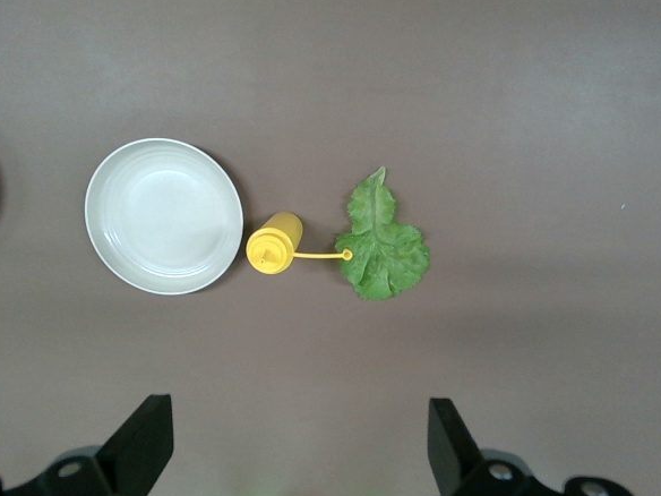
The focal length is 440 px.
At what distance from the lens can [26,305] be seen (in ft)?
1.97

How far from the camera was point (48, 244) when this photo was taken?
58.2 centimetres

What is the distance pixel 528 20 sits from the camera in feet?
1.70

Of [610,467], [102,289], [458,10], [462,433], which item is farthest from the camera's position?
[610,467]

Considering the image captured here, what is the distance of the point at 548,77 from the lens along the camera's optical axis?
53.1 cm

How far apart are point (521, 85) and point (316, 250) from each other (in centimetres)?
32.8

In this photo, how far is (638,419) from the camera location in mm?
633

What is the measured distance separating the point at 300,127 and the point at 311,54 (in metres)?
0.09

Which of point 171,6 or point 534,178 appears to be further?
point 534,178

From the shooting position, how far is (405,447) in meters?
0.65

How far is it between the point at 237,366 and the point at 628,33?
65.6 centimetres

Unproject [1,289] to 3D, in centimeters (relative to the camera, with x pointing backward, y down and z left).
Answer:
(-59.6, 5.7, 45.0)

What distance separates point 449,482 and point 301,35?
0.52m

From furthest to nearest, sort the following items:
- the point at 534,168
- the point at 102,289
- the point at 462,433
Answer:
the point at 102,289, the point at 534,168, the point at 462,433

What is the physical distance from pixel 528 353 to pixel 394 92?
40.1 cm

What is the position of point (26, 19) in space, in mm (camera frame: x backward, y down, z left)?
(-521, -272, 362)

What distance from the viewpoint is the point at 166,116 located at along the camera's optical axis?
1.786 ft

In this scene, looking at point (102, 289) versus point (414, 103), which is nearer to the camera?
point (414, 103)

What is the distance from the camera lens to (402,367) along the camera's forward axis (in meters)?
0.62

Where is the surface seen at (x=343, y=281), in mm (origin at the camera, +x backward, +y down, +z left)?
(-591, 45, -18)

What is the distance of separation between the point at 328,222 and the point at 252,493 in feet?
1.43

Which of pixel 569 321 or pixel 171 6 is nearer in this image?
pixel 171 6

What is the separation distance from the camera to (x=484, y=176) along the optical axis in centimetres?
55.8
